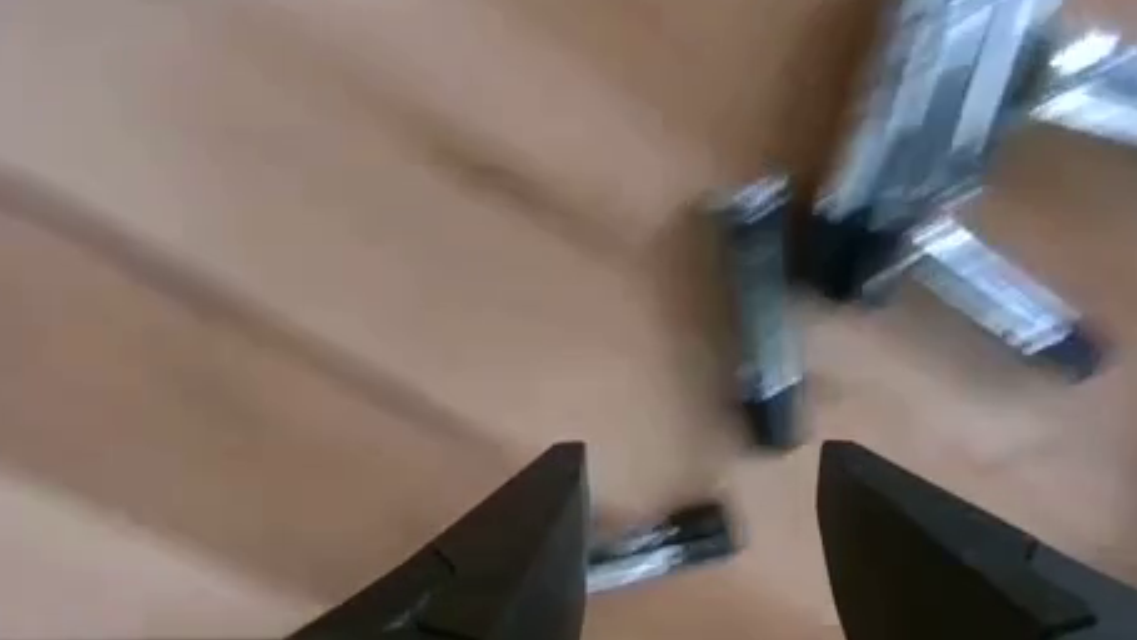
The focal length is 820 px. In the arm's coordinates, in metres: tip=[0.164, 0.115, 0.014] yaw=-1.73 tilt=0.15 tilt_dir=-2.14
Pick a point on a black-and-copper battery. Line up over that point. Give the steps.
Black-and-copper battery: pixel (753, 208)
Spot straight below the gripper: (683, 391)
Gap right in the image ≈ 0.009 m
Gap up in the image ≈ 0.030 m
Image right, in the arm's axes = (cos(yaw), sin(yaw)) = (cos(-1.73), sin(-1.73)) = (-0.159, -0.987)
Image up, in the arm's axes = (-sin(yaw), cos(yaw)) = (0.987, -0.159)
Move = gap right * image right + gap up * image up = 0.009 * (-0.159, -0.987) + 0.030 * (0.987, -0.159) = (0.028, -0.014) m
Goal = tip + move = (0.164, 0.115) + (0.028, -0.014) = (0.192, 0.101) m
Distance to move = sqrt(0.028^2 + (-0.014)^2) = 0.031 m
Lined up before moving (within 0.02 m)? 0.031 >= 0.02, so no
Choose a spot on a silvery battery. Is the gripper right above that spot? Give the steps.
Silvery battery: pixel (1135, 93)
Spot straight below the gripper: (683, 391)
Gap right in the image ≈ 0.067 m
Gap up in the image ≈ 0.046 m
Image right, in the arm's axes = (cos(yaw), sin(yaw)) = (cos(-1.73), sin(-1.73)) = (-0.159, -0.987)
Image up, in the arm's axes = (-sin(yaw), cos(yaw)) = (0.987, -0.159)
Move = gap right * image right + gap up * image up = 0.067 * (-0.159, -0.987) + 0.046 * (0.987, -0.159) = (0.035, -0.073) m
Goal = tip + move = (0.164, 0.115) + (0.035, -0.073) = (0.199, 0.042) m
Distance to move = sqrt(0.035^2 + (-0.073)^2) = 0.081 m
Lined up (within 0.02 m)? 0.081 >= 0.02, so no
